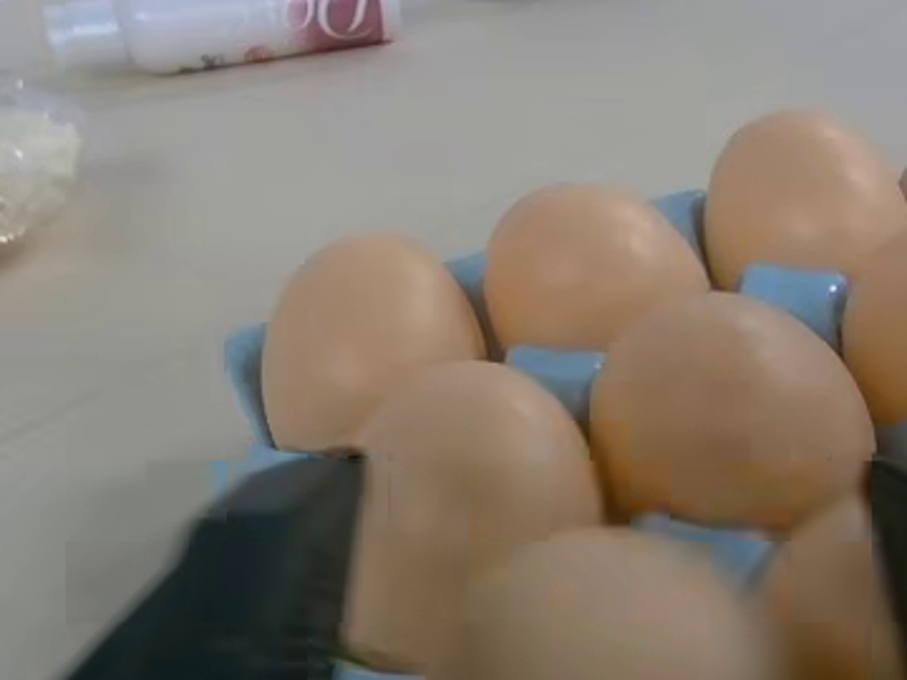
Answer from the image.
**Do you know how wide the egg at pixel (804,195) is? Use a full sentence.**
The egg at pixel (804,195) is approximately 36 millimeters in width.

